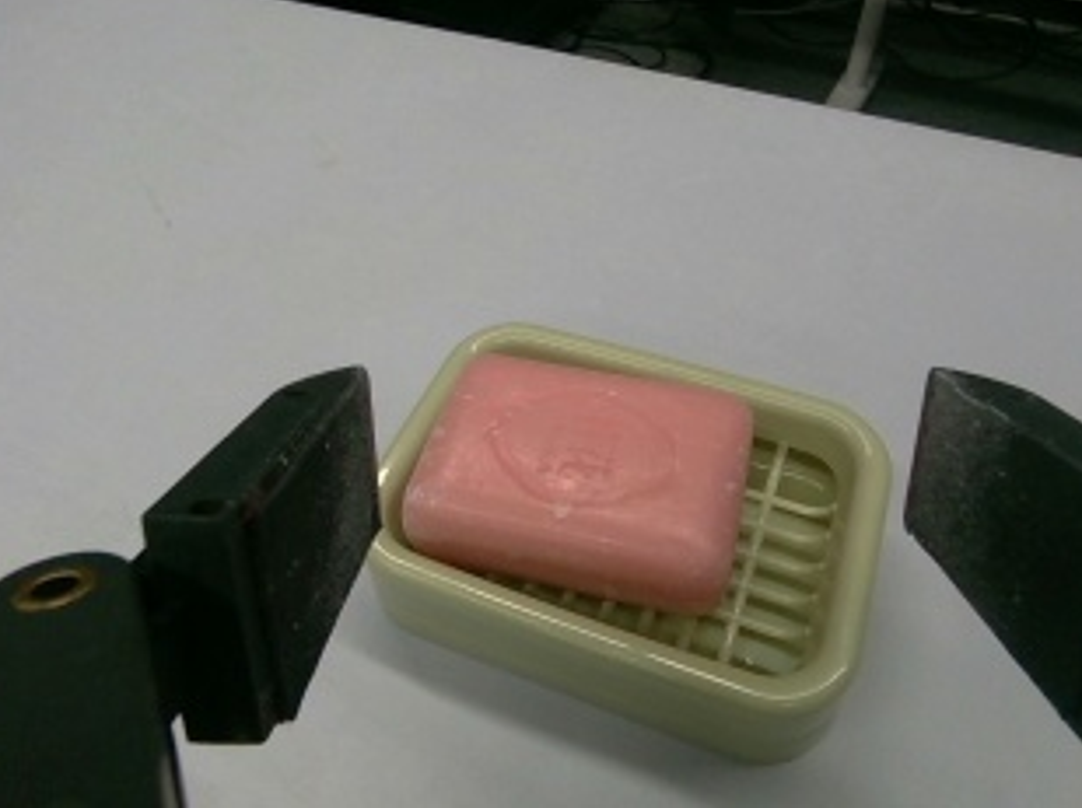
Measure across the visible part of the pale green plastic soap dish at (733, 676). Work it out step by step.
Actual span: about 8.9 cm
Edges: (581, 695), (677, 362)
Span in pixels = sqrt((677 - 581)^2 + (695 - 362)^2) = 347 px
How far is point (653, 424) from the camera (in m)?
0.18
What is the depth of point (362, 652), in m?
0.20
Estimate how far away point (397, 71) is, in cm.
38.2
